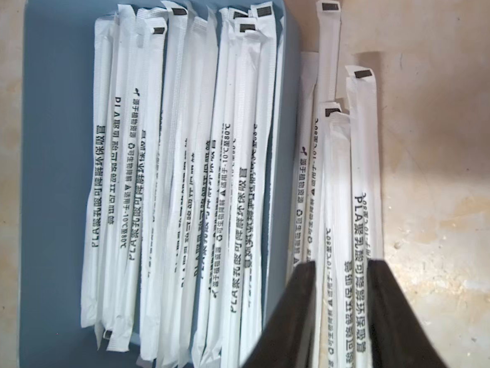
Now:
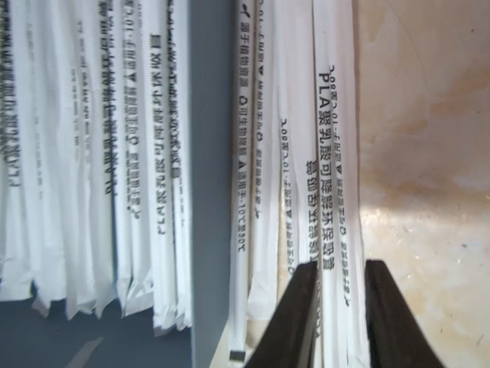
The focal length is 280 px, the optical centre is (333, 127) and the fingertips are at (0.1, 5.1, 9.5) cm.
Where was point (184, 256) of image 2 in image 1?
[247, 331]
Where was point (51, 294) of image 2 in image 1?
[146, 354]
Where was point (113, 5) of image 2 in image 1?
[215, 144]
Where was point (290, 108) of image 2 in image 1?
[333, 220]
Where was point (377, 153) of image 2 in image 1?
[399, 256]
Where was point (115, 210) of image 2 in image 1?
[199, 289]
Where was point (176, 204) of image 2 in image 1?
[245, 288]
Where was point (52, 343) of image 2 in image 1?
out of view
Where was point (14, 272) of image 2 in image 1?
[121, 327]
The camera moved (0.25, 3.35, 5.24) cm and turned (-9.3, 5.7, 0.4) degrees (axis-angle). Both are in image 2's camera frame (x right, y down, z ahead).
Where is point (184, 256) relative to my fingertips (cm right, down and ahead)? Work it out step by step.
In image 1: (247, 331)
Lens distortion: small
Corrected for the turn = (247, 331) rotated by (9.3, -5.7, -0.4) degrees = (227, 274)
Disparity in x = 227 - 184 = 43 px
Pixels from centre = 227 - 333 = -106 px
Depth = (focal length · move right - pixels from centre · move ahead) / disparity = (280 · 0.25 - (-106) · 5.24) / 43 = (70 - (-555.44)) / 43 = 625.44 / 43 = 14.5 cm
Right of the camera ≈ -7.8 cm
Down from the camera ≈ 6.2 cm
From the fingertips = (right, down, depth) - fingertips = (-7.8, 6.2, 14.5) - (0.1, 5.1, 9.5) = (-7.9, 1.1, 5.0) cm
Would the fingertips close on that exact spot? no
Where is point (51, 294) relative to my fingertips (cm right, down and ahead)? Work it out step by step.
In image 1: (146, 354)
Lens distortion: small
Corrected for the turn = (146, 354) rotated by (9.3, -5.7, -0.4) degrees = (129, 301)
Disparity in x = 129 - 51 = 78 px
Pixels from centre = 129 - 333 = -204 px
Depth = (focal length · move right - pixels from centre · move ahead) / disparity = (280 · 0.25 - (-204) · 5.24) / 78 = (70 - (-1068.96)) / 78 = 1138.96 / 78 = 14.6 cm
Right of the camera ≈ -14.8 cm
Down from the camera ≈ 8.1 cm
From the fingertips = (right, down, depth) - fingertips = (-14.8, 8.1, 14.6) - (0.1, 5.1, 9.5) = (-14.9, 3.0, 5.1) cm
Would the fingertips close on that exact spot? no
